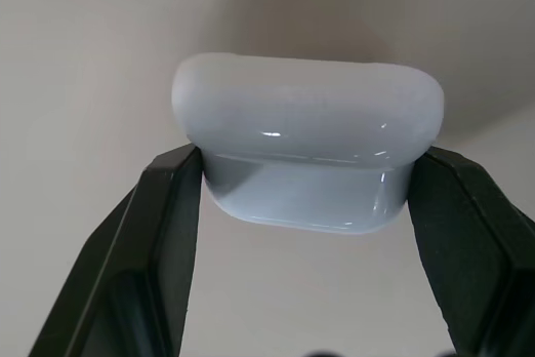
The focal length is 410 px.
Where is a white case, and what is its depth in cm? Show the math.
Location: (306, 142)
Edge pixels: (188, 137), (424, 152)
Span in pixels = √((424 - 188)² + (152 - 137)²) = 236 px
Real span ≈ 4.9 cm
Distance = focal length × real span / span in pixels = 410 × 4.9 / 236 = 8.5 cm
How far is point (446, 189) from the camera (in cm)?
7.8
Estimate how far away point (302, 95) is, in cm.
7.9
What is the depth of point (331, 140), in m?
0.079
